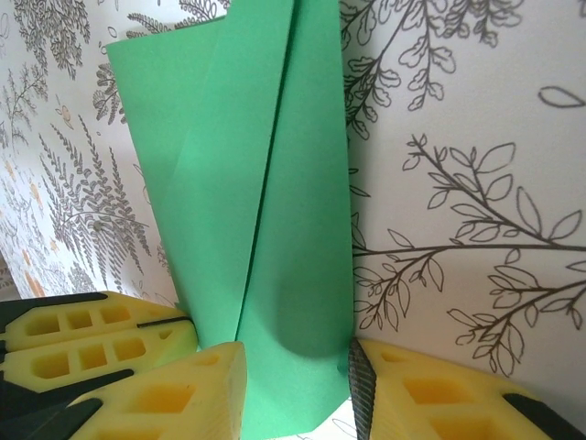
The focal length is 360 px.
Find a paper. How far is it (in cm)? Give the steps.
Location: (263, 275)
Edge pixels: (220, 20), (332, 410)
Size in the image = sqrt((332 - 220)^2 + (410 - 20)^2) = 406 px
True size ≈ 10.8 cm
Distance from the camera = focal length * true size / size in the image = 360 * 10.8 / 406 = 9.6 cm
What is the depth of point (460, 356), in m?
0.07
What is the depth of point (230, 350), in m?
0.08
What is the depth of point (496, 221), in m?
0.06
